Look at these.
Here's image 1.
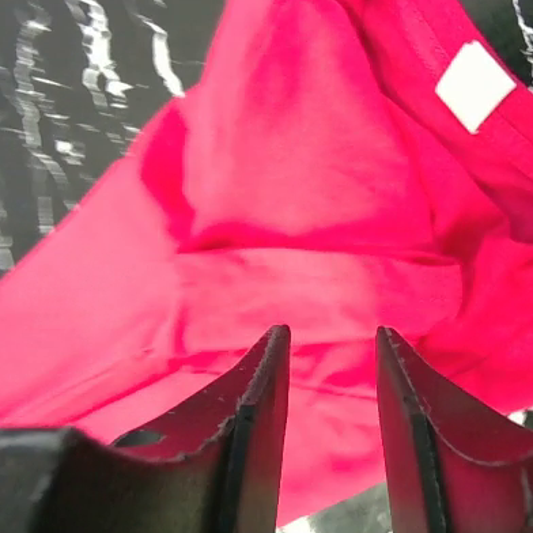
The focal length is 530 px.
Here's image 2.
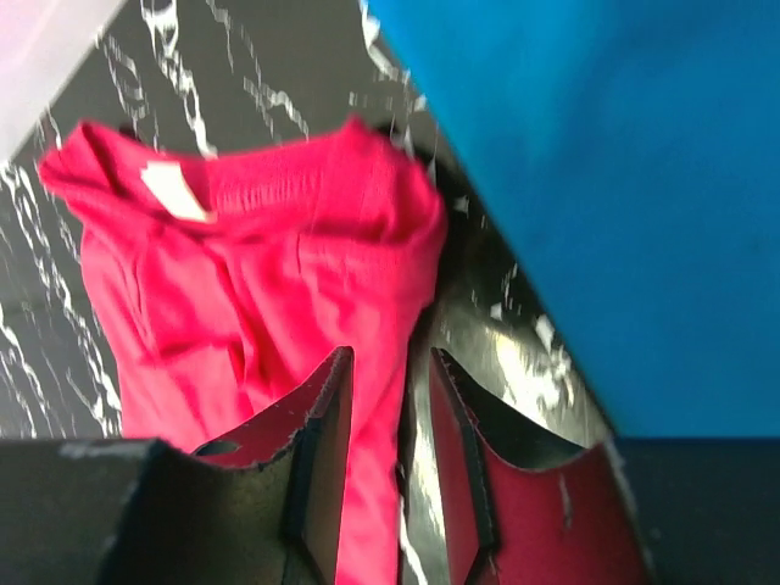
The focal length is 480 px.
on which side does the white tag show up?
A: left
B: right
A
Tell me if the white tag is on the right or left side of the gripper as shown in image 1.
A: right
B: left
A
